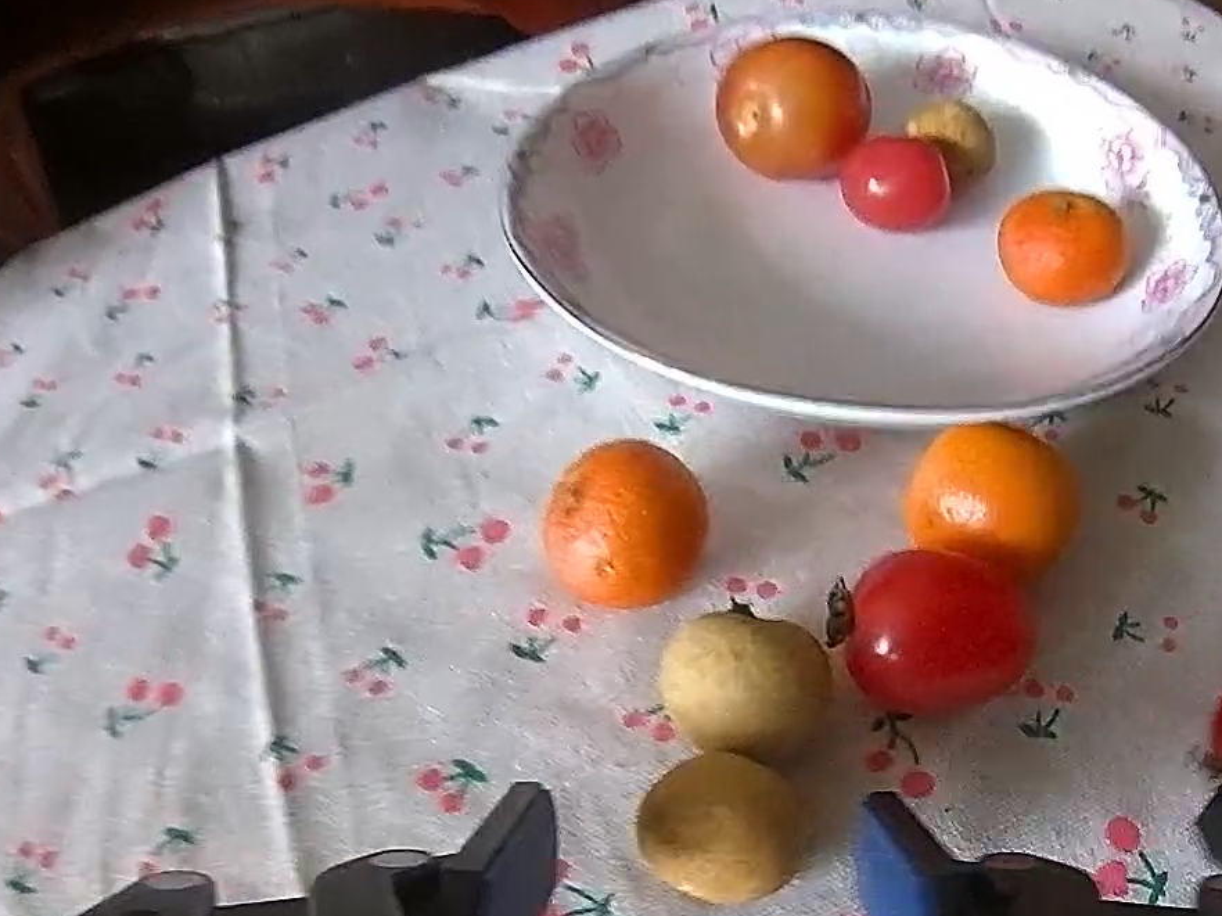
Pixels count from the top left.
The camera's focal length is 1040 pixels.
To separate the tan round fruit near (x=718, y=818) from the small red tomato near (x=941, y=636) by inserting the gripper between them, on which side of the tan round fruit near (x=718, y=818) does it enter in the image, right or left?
right
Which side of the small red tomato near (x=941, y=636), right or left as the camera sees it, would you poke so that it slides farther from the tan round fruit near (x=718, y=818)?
left
